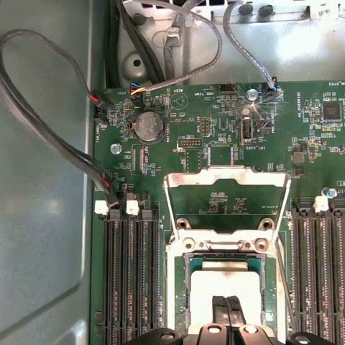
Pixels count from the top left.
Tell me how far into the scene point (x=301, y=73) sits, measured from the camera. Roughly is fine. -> 0.20m
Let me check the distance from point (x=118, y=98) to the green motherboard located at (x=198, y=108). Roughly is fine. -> 0.06m
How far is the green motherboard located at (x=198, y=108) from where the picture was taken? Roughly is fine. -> 0.20m
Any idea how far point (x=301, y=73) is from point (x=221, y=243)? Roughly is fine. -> 0.13m
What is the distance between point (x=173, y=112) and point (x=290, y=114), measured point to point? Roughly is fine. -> 0.08m
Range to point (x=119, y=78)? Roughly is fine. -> 0.23m
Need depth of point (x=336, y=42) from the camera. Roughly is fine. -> 0.20m
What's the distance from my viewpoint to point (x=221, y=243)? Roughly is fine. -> 0.18m
